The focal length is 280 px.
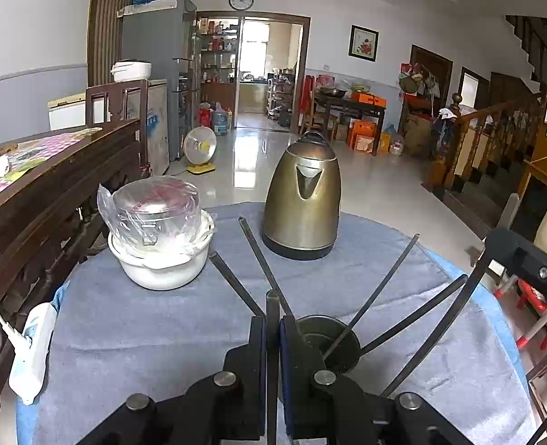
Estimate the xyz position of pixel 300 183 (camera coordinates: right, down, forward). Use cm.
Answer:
(4.7, -6.6, 47.2)

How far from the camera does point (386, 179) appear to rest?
301.0 cm

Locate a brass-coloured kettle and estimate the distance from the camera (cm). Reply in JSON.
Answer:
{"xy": [303, 204], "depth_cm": 48.6}

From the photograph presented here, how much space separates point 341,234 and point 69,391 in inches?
24.11

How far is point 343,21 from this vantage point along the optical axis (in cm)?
352.4

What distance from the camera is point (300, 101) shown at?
4.178 meters

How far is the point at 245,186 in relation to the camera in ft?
7.688

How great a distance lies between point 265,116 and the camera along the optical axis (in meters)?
4.757

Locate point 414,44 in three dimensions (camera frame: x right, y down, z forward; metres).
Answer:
(2.432, -3.174, 3.655)

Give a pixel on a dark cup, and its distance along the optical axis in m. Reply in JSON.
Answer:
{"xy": [326, 340], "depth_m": 0.285}

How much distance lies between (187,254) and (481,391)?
509mm

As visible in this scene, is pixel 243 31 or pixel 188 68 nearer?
pixel 188 68

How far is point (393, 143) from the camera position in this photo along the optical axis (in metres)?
4.199

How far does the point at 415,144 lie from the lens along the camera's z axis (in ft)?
13.885

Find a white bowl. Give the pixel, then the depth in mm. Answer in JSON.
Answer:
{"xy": [160, 268], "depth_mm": 366}

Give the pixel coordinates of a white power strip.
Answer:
(33, 349)

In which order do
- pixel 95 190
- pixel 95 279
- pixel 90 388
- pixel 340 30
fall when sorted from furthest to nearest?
pixel 340 30
pixel 95 190
pixel 95 279
pixel 90 388

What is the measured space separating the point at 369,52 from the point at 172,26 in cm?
319.6

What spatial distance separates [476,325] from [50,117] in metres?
2.076

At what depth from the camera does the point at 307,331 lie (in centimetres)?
28.8

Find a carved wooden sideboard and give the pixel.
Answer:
[20,222]

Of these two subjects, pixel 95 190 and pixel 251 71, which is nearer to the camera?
pixel 95 190
